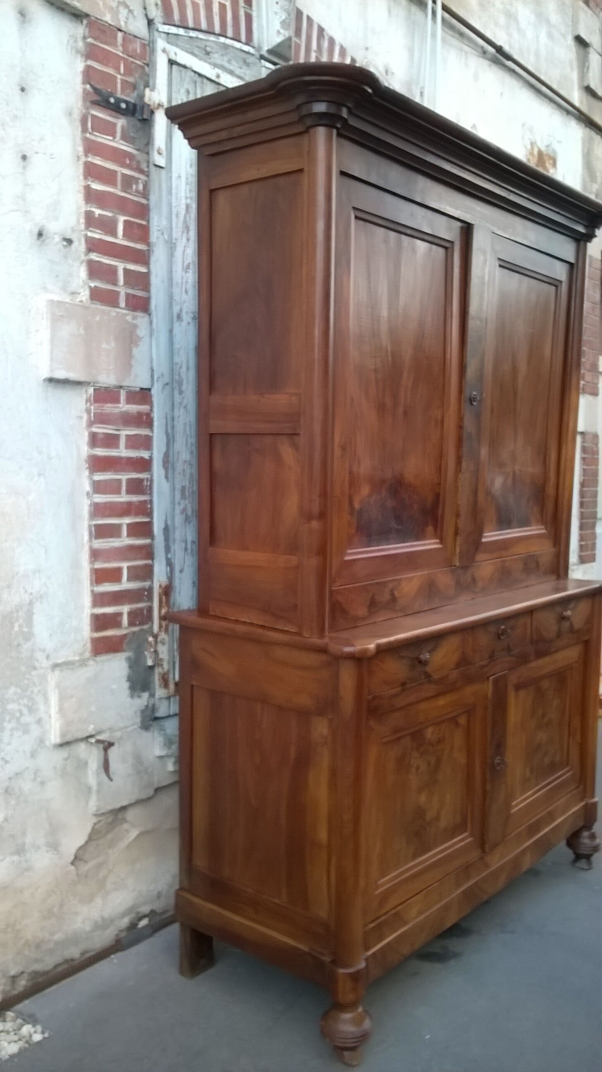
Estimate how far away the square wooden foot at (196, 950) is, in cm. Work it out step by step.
Edges: (188, 926), (188, 978)
True span ~ 14.9 cm
Span in pixels = 978 - 926 = 52 px
Focal length ~ 940 px
Depth = focal length * true span / span in pixels = 940 * 14.9 / 52 = 269.3 cm
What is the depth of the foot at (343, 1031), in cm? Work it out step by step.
Edges: (347, 1005), (347, 1065)
True span ~ 14.5 cm
Span in pixels = 1065 - 1005 = 60 px
Depth = focal length * true span / span in pixels = 940 * 14.5 / 60 = 227.2 cm
